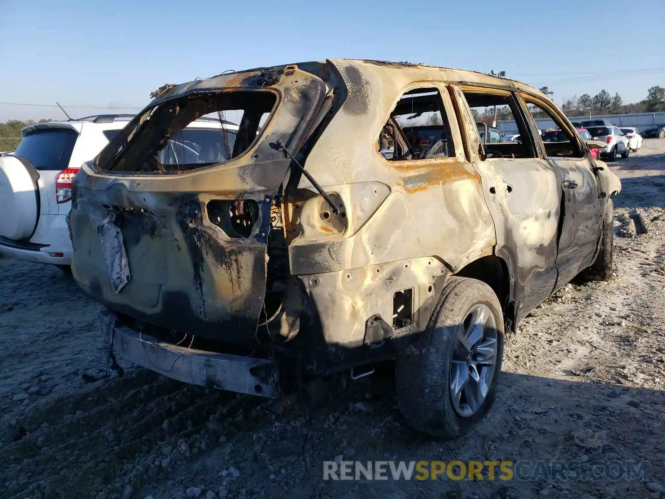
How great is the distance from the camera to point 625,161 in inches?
881

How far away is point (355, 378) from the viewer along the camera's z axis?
8.25ft

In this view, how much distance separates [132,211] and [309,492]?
66.3 inches

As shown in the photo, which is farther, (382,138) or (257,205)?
(382,138)

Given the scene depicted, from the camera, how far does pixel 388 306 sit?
7.93 ft

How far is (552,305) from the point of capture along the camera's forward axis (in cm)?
502

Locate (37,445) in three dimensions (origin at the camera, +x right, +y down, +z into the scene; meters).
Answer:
(-1.73, 1.15, 2.97)

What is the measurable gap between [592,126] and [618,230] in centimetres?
2231

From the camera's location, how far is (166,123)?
134 inches

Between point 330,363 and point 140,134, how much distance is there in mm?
2076

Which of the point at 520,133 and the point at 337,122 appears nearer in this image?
the point at 337,122

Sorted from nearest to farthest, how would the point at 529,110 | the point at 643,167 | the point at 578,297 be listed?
1. the point at 529,110
2. the point at 578,297
3. the point at 643,167

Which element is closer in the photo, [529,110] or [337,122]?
[337,122]

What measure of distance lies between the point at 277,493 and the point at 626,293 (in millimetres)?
4372

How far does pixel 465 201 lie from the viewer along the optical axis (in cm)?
285

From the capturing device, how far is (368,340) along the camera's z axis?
2.35m

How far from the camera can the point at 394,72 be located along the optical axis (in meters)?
2.77

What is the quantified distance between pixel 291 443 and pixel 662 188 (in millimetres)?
13011

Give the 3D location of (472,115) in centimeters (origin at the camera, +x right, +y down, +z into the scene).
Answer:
(91, -87, 328)

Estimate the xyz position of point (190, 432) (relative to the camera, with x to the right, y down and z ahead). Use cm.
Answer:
(-84, 109, 300)

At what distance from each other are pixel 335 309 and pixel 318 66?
1322 millimetres

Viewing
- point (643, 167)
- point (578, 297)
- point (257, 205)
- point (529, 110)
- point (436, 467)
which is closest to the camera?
point (257, 205)

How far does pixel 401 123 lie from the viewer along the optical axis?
457 centimetres
